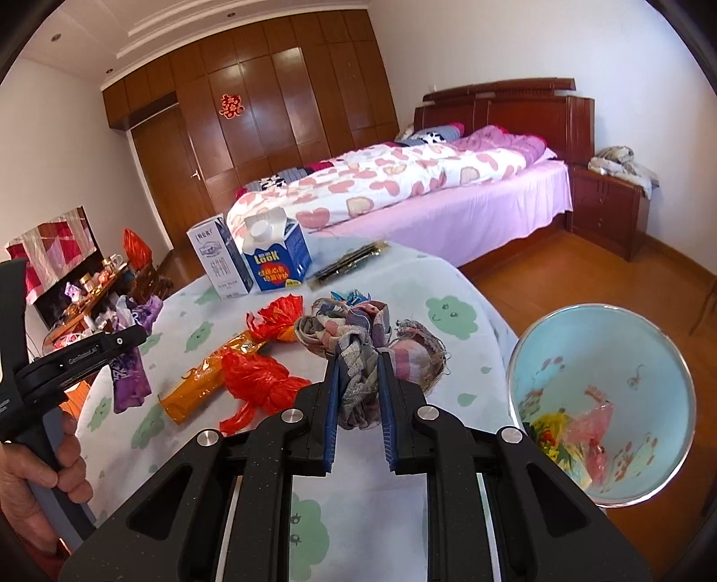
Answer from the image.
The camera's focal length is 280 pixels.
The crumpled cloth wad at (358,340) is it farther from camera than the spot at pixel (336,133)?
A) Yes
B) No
B

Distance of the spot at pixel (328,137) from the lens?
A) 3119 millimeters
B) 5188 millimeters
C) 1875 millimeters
A

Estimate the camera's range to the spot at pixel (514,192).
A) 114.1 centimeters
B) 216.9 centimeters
A

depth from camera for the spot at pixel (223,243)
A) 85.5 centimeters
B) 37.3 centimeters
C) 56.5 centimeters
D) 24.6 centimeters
B

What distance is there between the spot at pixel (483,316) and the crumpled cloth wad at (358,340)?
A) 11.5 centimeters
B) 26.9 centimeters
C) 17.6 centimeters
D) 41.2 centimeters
C

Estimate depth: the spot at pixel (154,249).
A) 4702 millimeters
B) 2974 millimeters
B

